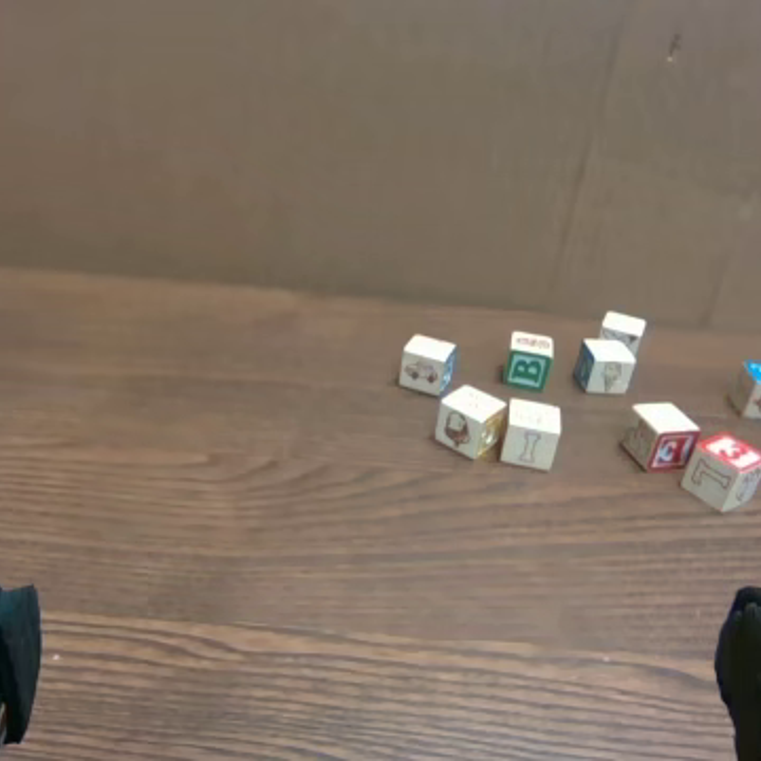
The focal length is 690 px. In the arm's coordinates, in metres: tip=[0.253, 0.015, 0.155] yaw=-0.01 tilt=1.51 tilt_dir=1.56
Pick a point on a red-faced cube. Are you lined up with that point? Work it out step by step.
Red-faced cube: at (724, 472)
Spot straight below the gripper: below the picture
Gap right in the picture ~ 0.226 m
Gap up in the picture ~ 0.248 m
Picture right, in the arm's axes = (cos(yaw), sin(yaw)) = (cos(-0.01), sin(-0.01)) = (1.000, -0.010)
Picture up, in the arm's axes = (-sin(yaw), cos(yaw)) = (0.010, 1.000)
Move = gap right * picture right + gap up * picture up = 0.226 * (1.000, -0.010) + 0.248 * (0.010, 1.000) = (0.228, 0.246) m
New position = tip + move = (0.253, 0.015) + (0.228, 0.246) = (0.481, 0.261) m
Length of the move = sqrt(0.228**2 + 0.246**2) = 0.335 m
Lined up (within 0.02 m)? 0.335 >= 0.02, so no
